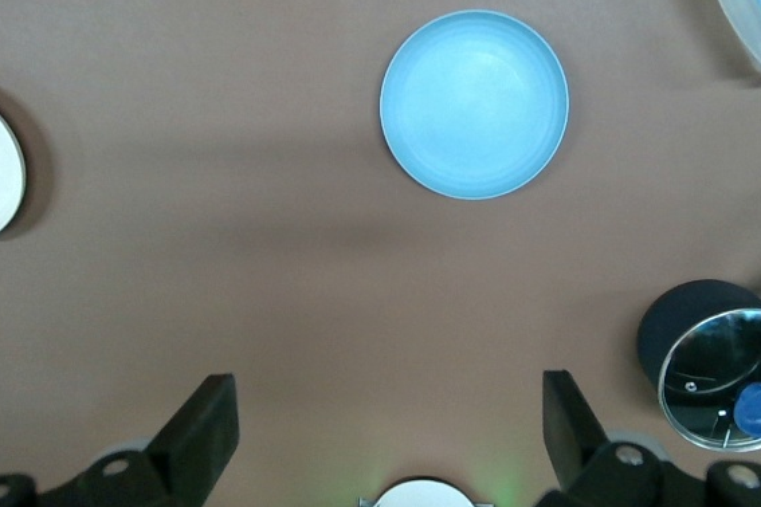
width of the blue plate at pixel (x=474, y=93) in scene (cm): 20
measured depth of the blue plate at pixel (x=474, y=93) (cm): 57
